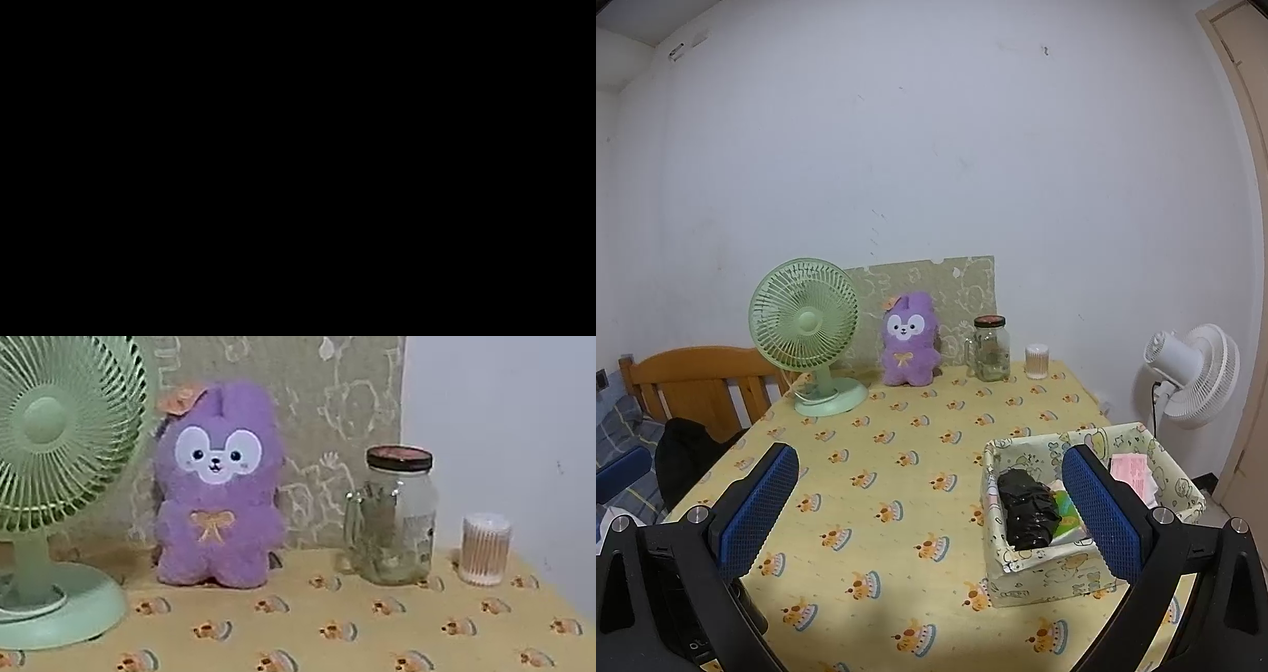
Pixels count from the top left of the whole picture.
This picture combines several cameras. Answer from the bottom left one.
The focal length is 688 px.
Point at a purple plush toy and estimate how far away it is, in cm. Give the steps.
Pixel: (216, 490)
Edge pixels: (218, 384), (221, 586)
Apparent size = √((221 − 218)² + (586 − 384)²) = 202 px
Real size ≈ 22.3 cm
Distance from the camera = focal length × real size ÷ apparent size = 688 × 22.3 ÷ 202 = 76.0 cm
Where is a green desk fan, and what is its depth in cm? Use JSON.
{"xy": [24, 451], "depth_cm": 49.6}
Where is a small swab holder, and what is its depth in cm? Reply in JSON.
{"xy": [487, 551], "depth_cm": 72.6}
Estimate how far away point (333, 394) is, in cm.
78.3
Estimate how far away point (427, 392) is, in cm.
78.6
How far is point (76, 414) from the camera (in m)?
0.511
